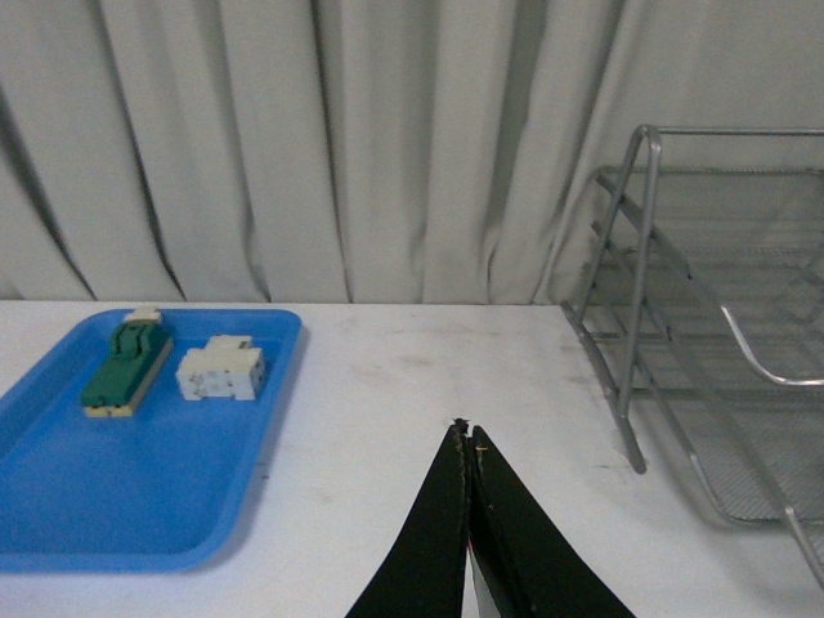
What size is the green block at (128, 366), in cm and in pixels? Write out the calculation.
Physical size ≈ 12.4 cm
Opposite edges: (100, 416), (159, 313)
Apparent size = √((159 − 100)² + (416 − 313)²) = 119 px
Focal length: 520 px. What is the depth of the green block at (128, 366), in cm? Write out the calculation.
Depth = focal length × physical size ÷ apparent size = 520 × 12.4 ÷ 119 = 54.2 cm
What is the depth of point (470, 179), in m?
0.555
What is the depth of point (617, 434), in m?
0.483
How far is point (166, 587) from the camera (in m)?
0.355
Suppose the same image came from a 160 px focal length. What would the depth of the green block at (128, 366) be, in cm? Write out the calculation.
Depth = focal length × physical size ÷ apparent size = 160 × 12.4 ÷ 119 = 16.7 cm
